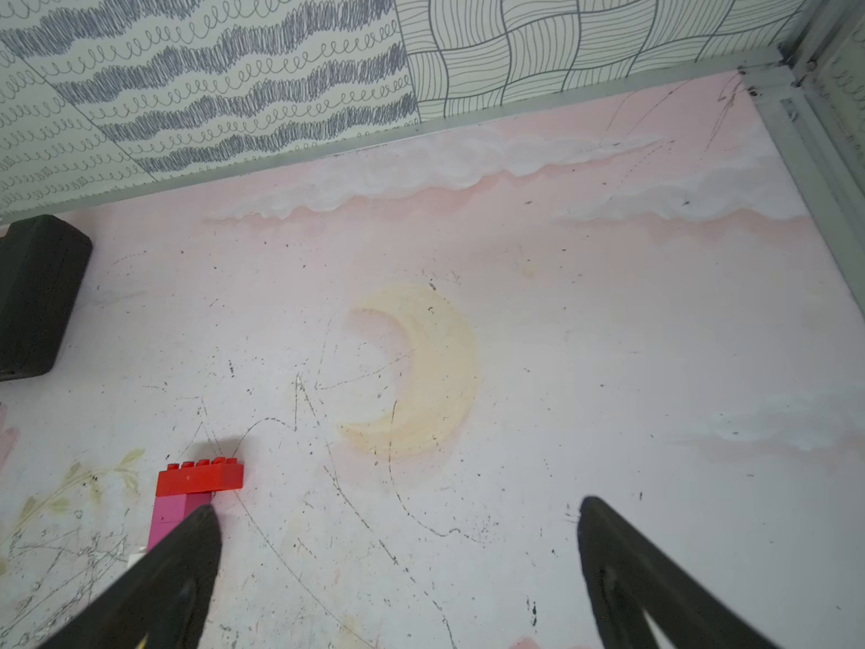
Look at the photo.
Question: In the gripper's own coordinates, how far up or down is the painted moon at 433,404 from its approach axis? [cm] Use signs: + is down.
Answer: 12.0

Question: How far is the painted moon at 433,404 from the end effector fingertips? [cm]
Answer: 22.6

